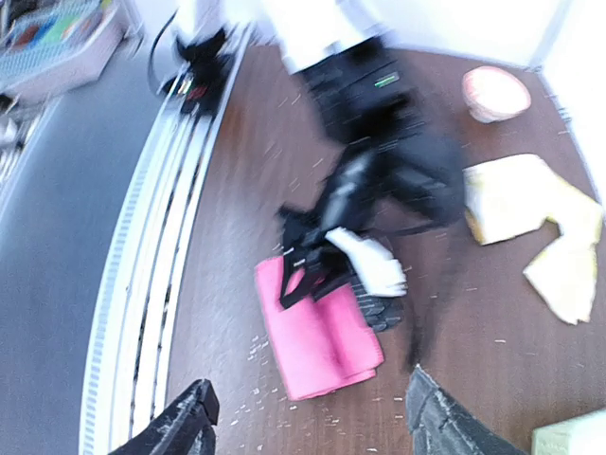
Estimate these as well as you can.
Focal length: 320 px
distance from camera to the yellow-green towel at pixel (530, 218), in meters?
0.395 meters
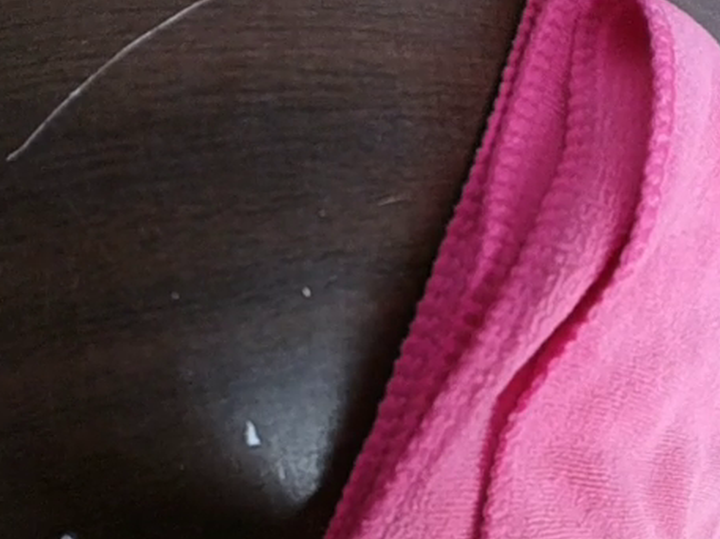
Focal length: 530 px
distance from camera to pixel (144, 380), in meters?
0.070 meters
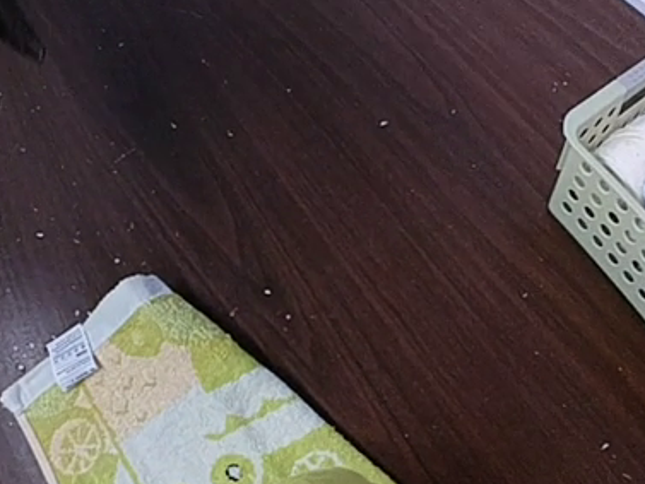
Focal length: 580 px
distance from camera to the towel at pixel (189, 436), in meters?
0.316 meters
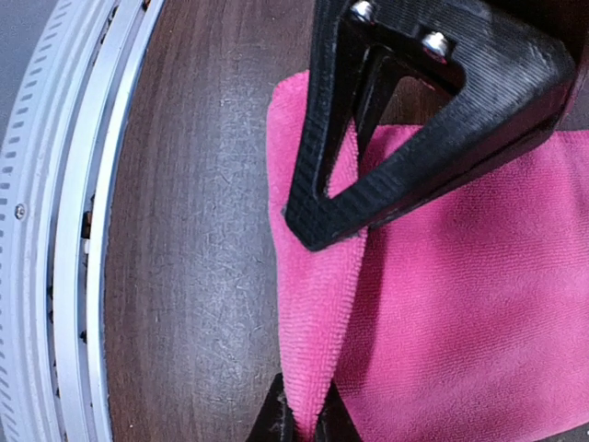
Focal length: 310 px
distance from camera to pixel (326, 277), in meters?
0.082 meters
